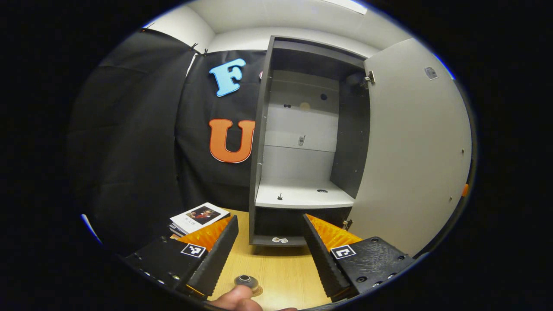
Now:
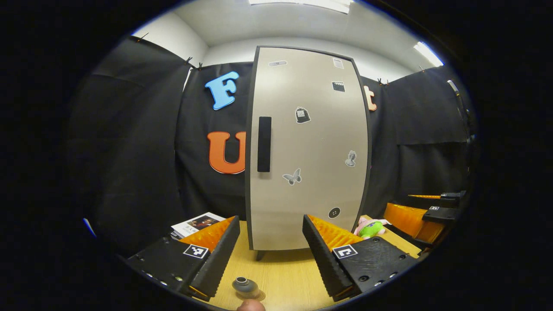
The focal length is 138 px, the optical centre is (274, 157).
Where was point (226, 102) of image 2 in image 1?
[230, 89]
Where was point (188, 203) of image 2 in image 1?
[186, 192]
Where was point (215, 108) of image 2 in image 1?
[218, 94]
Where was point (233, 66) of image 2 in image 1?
[240, 53]
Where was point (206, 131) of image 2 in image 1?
[208, 118]
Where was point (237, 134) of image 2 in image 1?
[240, 123]
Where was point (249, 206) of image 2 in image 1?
[253, 198]
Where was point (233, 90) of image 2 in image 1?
[239, 77]
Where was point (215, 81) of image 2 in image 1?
[220, 67]
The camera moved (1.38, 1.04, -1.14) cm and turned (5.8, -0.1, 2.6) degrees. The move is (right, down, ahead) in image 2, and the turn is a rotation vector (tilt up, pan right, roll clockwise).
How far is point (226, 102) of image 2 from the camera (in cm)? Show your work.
In image 1: (230, 89)
Lens distortion: too large to triangulate
Estimated depth ≈ 82.5 cm
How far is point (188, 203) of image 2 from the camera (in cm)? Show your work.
In image 1: (186, 192)
Lens distortion: too large to triangulate
Estimated depth ≈ 78.7 cm
